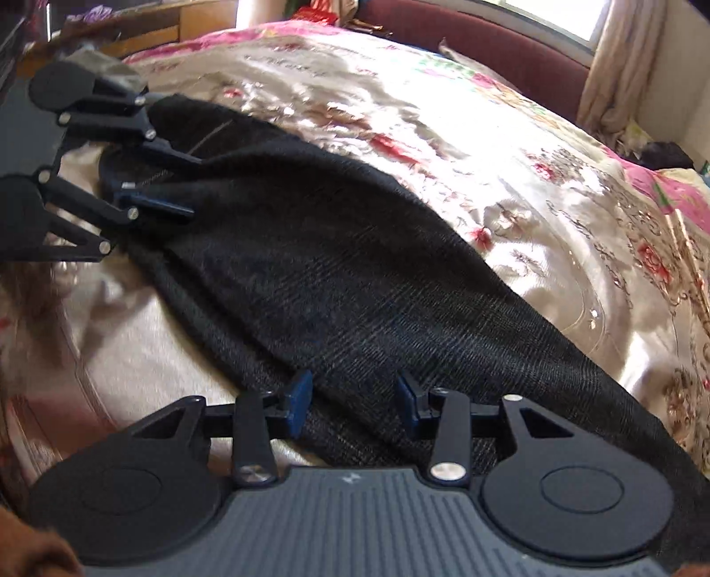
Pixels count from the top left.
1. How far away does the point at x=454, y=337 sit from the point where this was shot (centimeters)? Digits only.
21.9
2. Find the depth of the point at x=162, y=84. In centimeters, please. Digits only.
43.0
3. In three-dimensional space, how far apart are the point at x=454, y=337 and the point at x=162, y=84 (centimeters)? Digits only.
61.6
